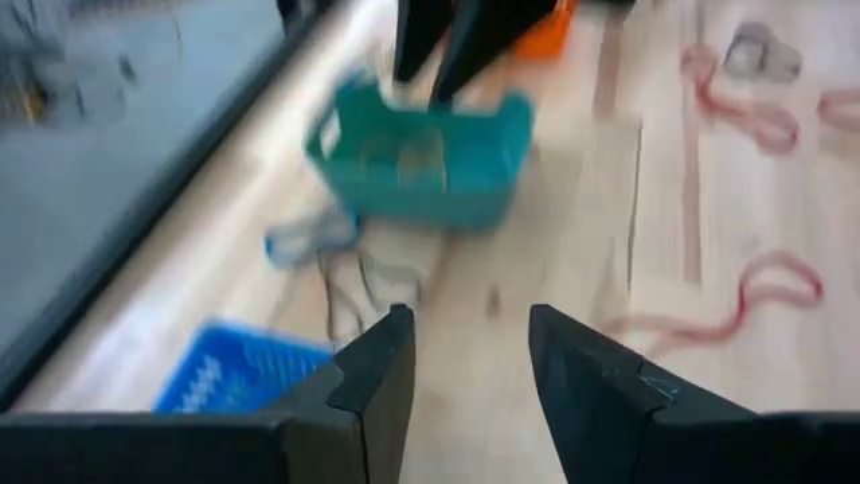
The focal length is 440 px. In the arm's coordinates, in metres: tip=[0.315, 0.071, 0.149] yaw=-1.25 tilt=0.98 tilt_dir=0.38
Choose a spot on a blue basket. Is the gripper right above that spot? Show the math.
Blue basket: at (243, 367)
Where the gripper would land: (479, 452)
Gap right in the image ~ -0.130 m
Gap up in the image ~ 0.040 m
Image right, in the arm's axes = (cos(yaw), sin(yaw)) = (cos(-1.25), sin(-1.25)) = (0.315, -0.949)
Image up, in the arm's axes = (-sin(yaw), cos(yaw)) = (0.949, 0.315)
Move = gap right * image right + gap up * image up = -0.130 * (0.315, -0.949) + 0.040 * (0.949, 0.315) = (-0.003, 0.136) m
Target = tip + move = (0.315, 0.071) + (-0.003, 0.136) = (0.312, 0.207) m
Length of the move = sqrt((-0.003)**2 + 0.136**2) = 0.136 m
Lined up (within 0.02 m)? 0.136 >= 0.02, so no
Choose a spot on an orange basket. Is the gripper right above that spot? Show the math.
Orange basket: at (539, 46)
Where the gripper would land: (479, 452)
Gap right in the image ~ 0.079 m
Gap up in the image ~ 0.355 m
Image right, in the arm's axes = (cos(yaw), sin(yaw)) = (cos(-1.25), sin(-1.25)) = (0.315, -0.949)
Image up, in the arm's axes = (-sin(yaw), cos(yaw)) = (0.949, 0.315)
Move = gap right * image right + gap up * image up = 0.079 * (0.315, -0.949) + 0.355 * (0.949, 0.315) = (0.362, 0.037) m
Target = tip + move = (0.315, 0.071) + (0.362, 0.037) = (0.677, 0.108) m
Length of the move = sqrt(0.362**2 + 0.037**2) = 0.364 m
Lined up (within 0.02 m)? 0.364 >= 0.02, so no
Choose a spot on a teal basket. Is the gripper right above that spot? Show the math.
Teal basket: at (422, 167)
Where the gripper would land: (479, 452)
Gap right in the image ~ -0.034 m
Gap up in the image ~ 0.215 m
Image right, in the arm's axes = (cos(yaw), sin(yaw)) = (cos(-1.25), sin(-1.25)) = (0.315, -0.949)
Image up, in the arm's axes = (-sin(yaw), cos(yaw)) = (0.949, 0.315)
Move = gap right * image right + gap up * image up = -0.034 * (0.315, -0.949) + 0.215 * (0.949, 0.315) = (0.193, 0.100) m
Target = tip + move = (0.315, 0.071) + (0.193, 0.100) = (0.508, 0.171) m
Length of the move = sqrt(0.193**2 + 0.100**2) = 0.217 m
Lined up (within 0.02 m)? 0.217 >= 0.02, so no
